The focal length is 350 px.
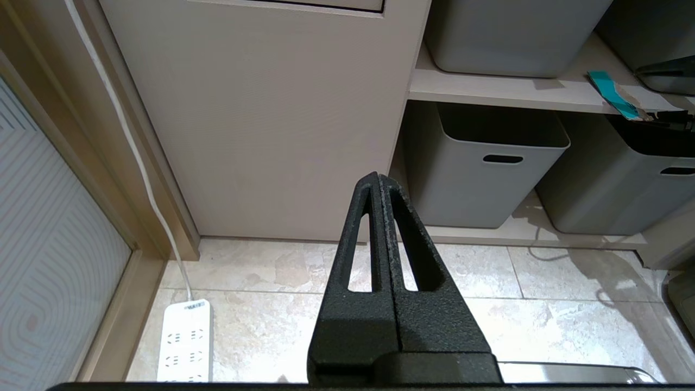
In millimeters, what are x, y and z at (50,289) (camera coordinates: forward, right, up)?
(523, -431, -134)

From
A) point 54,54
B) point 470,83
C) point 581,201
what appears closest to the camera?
point 54,54

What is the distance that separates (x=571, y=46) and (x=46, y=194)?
82.1 centimetres

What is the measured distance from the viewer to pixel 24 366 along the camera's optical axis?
0.487 meters

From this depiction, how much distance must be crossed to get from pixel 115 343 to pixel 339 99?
615 mm

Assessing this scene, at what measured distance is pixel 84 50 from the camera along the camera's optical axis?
0.443 metres

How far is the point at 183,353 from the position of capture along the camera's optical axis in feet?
2.301

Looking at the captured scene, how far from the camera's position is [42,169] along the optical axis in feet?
1.606

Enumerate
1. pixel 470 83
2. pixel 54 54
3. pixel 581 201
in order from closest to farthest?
pixel 54 54, pixel 470 83, pixel 581 201

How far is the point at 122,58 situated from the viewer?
0.499m

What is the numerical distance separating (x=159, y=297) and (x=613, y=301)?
1.077 metres

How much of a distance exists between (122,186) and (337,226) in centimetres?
44.0

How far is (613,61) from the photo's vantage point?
2.237 feet

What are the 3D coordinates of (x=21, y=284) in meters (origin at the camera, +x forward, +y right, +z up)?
(0.472, -0.427, -0.115)

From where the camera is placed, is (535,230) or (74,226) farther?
(535,230)

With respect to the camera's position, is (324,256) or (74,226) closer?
(74,226)

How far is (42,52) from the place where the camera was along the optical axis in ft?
1.442

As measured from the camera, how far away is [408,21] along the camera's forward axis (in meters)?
0.461

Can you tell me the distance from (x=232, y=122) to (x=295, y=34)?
192mm

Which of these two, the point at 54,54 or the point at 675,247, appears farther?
the point at 675,247

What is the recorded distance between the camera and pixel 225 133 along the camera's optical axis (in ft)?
1.999

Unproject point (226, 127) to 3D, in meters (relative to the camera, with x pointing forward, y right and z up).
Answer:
(0.600, -0.197, 0.119)

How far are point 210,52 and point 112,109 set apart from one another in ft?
0.550
